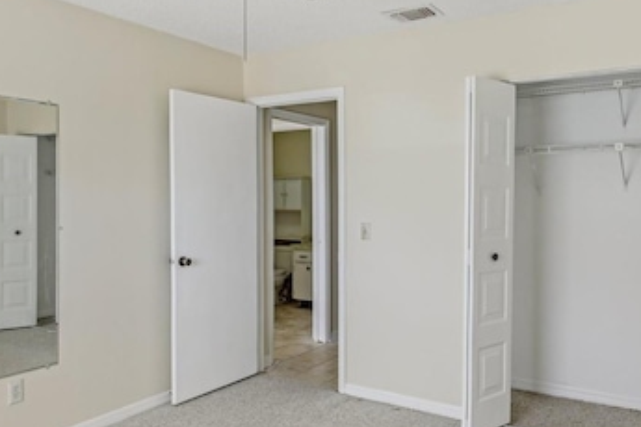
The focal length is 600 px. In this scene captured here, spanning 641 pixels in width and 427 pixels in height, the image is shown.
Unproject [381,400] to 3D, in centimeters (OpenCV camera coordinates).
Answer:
(42, 125, 408)

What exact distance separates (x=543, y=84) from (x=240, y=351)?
283 cm

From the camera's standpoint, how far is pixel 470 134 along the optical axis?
128 inches

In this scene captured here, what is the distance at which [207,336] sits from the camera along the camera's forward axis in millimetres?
4254

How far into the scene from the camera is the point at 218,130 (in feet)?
14.1

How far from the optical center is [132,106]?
3898 millimetres

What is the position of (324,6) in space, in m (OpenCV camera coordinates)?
(0.03, -1.21, 3.48)

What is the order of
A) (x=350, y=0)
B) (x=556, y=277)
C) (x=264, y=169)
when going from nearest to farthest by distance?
(x=350, y=0) < (x=556, y=277) < (x=264, y=169)

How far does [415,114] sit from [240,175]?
4.57 ft

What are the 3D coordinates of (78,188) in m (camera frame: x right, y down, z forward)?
(-1.40, -0.15, 3.61)

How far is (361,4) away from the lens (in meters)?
3.44

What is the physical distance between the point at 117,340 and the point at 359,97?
2218 millimetres

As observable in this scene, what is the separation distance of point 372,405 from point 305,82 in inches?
90.6

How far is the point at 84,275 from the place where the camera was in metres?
3.67

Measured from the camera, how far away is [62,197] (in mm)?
3526

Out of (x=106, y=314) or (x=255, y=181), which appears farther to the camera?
(x=255, y=181)

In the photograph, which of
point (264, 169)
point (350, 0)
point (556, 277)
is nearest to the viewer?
point (350, 0)

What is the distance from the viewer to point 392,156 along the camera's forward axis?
4000 millimetres

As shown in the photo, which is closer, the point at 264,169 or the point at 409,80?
the point at 409,80

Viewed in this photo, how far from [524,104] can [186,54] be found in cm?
241

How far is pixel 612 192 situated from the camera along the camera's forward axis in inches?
151

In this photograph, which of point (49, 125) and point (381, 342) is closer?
point (49, 125)

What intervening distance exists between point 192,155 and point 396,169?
138 cm
